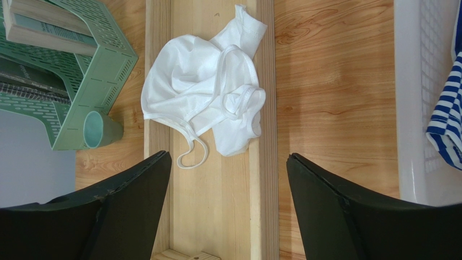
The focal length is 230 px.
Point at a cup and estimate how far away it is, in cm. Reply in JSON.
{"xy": [103, 131], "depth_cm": 50.2}
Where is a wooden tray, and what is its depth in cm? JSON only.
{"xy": [218, 219], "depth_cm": 37.4}
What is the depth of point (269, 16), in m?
0.32
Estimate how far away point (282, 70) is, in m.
0.33
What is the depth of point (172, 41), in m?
0.39
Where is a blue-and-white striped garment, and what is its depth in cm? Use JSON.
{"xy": [445, 125], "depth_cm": 15.8}
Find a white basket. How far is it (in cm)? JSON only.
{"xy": [430, 180], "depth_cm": 16.3}
